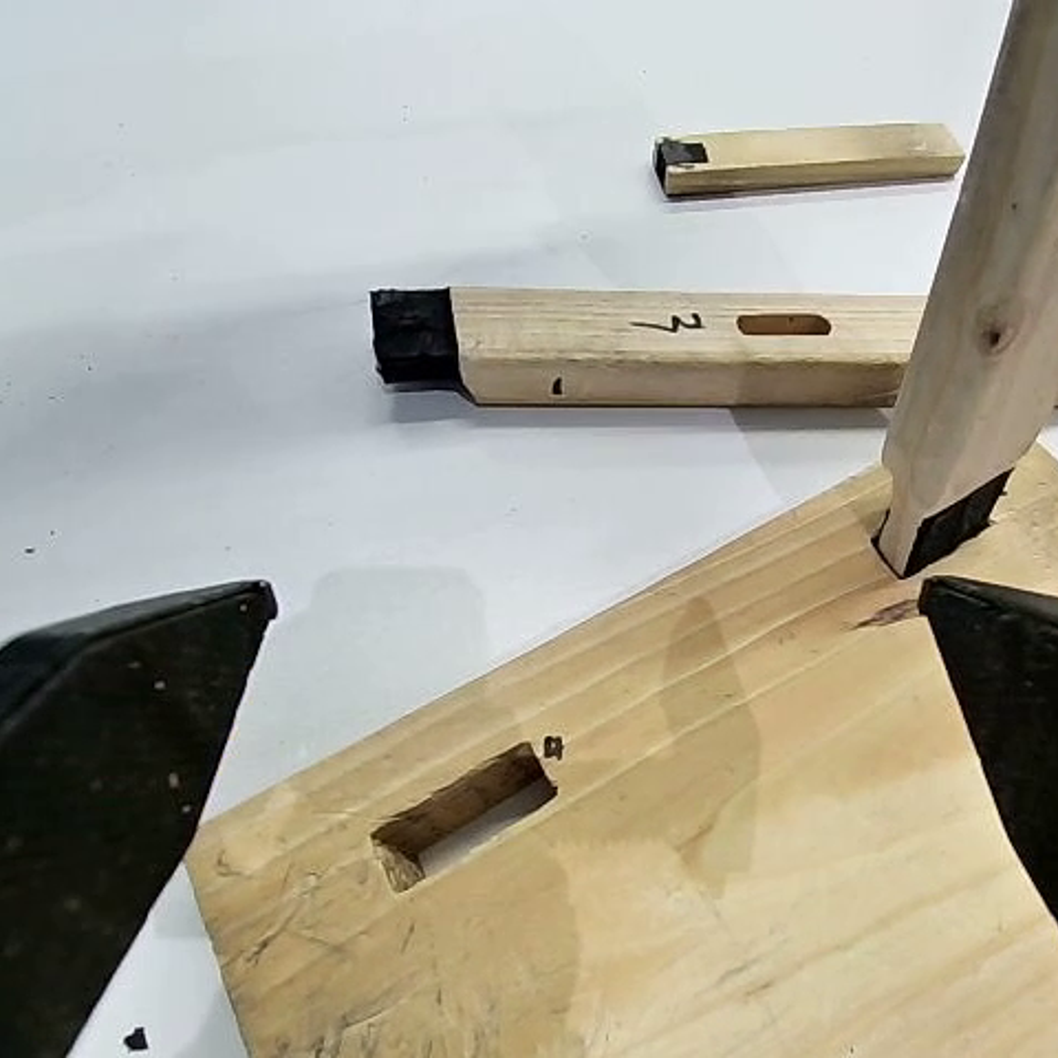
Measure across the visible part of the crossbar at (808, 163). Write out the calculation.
Actual size ≈ 2.4 cm
Endpoints: (806, 129), (810, 188)
Apparent size = √((810 − 806)² + (188 − 129)²) = 59 px
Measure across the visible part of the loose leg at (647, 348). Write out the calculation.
Actual size ≈ 3.5 cm
Endpoints: (646, 405), (649, 293)
Apparent size = √((649 − 646)² + (405 − 293)²) = 112 px
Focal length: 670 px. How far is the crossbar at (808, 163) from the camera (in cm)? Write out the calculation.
Distance = focal length × actual size / apparent size = 670 × 2.4 / 59 = 27.3 cm
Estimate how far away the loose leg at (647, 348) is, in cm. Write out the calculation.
Distance = focal length × actual size / apparent size = 670 × 3.5 / 112 = 20.9 cm
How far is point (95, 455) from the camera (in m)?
0.197
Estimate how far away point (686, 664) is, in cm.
15.8
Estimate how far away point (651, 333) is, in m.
0.203
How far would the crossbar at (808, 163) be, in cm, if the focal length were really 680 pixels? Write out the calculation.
Distance = focal length × actual size / apparent size = 680 × 2.4 / 59 = 27.7 cm
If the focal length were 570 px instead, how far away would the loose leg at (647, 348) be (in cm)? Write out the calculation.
Distance = focal length × actual size / apparent size = 570 × 3.5 / 112 = 17.8 cm
